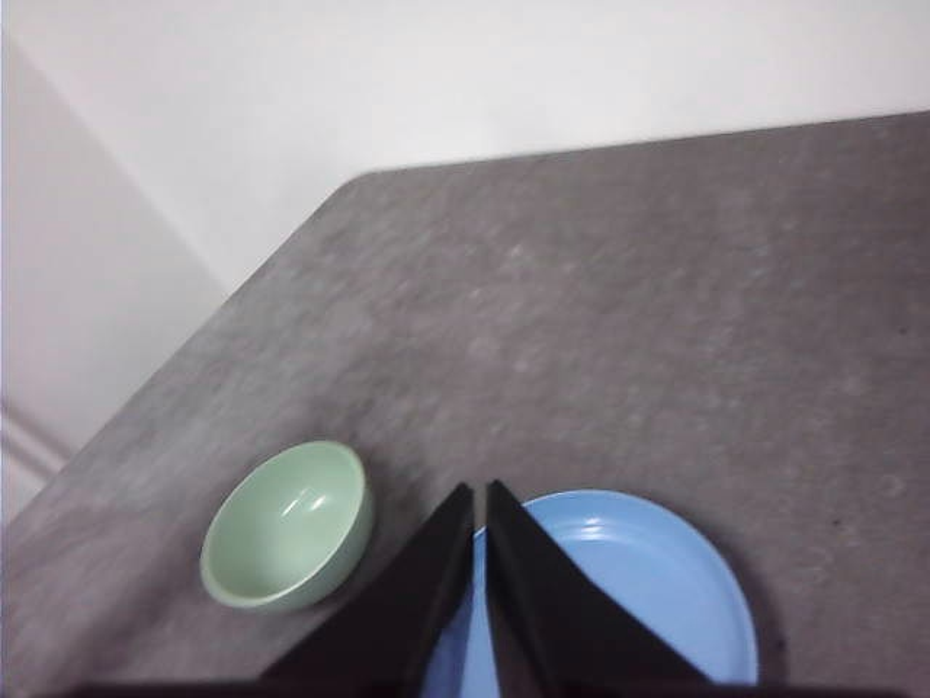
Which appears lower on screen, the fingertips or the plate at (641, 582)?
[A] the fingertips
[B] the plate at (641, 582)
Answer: [B]
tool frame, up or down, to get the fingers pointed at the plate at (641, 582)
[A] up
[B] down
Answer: [B]
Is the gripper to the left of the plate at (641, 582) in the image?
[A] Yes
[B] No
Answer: [A]
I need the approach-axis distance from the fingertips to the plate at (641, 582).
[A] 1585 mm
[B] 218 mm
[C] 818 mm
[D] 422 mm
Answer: [B]
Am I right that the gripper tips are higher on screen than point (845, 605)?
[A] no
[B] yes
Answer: [B]
